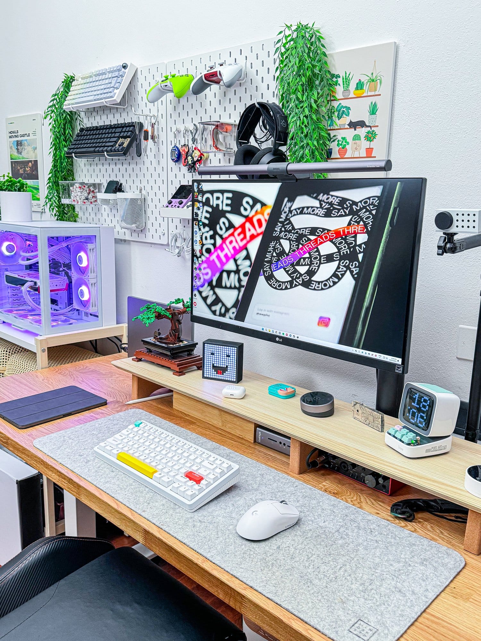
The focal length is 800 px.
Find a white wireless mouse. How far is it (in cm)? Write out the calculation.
Location: (266, 520)
Edges: (236, 530), (297, 509)
Apparent size = sqrt((297 - 236)^2 + (530 - 509)^2) = 65 px
Physical size ≈ 12.3 cm
Distance = focal length * physical size / apparent size = 800 * 12.3 / 65 = 151.4 cm
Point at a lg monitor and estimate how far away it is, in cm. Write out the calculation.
Location: (310, 262)
Edges: (193, 241), (414, 282)
Apparent size = sqrt((414 - 193)^2 + (282 - 241)^2) = 225 px
Physical size ≈ 52.3 cm
Distance = focal length * physical size / apparent size = 800 * 52.3 / 225 = 186.0 cm
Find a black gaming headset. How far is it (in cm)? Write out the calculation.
Location: (248, 130)
Edges: (247, 178), (270, 102)
Apparent size = sqrt((270 - 247)^2 + (178 - 102)^2) = 79 px
Physical size ≈ 20.6 cm
Distance = focal length * physical size / apparent size = 800 * 20.6 / 79 = 208.6 cm
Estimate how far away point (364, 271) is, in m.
1.772
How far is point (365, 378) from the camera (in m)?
2.090
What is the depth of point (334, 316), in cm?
184.0
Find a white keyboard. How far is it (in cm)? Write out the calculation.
Location: (169, 464)
Edges: (104, 441), (231, 486)
Apparent size = sqrt((231 - 104)^2 + (486 - 441)^2) = 135 px
Physical size ≈ 29.0 cm
Distance = focal length * physical size / apparent size = 800 * 29.0 / 135 = 171.9 cm
